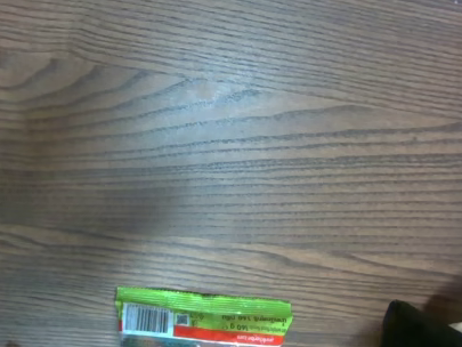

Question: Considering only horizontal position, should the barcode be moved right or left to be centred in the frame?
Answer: right

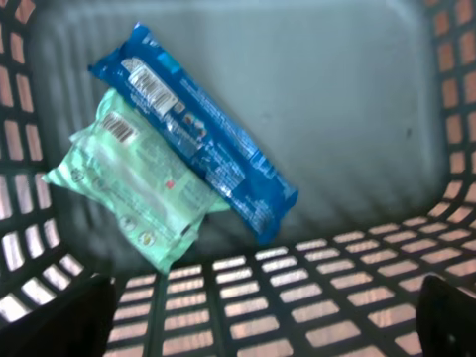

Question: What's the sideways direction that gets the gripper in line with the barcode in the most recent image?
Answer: left

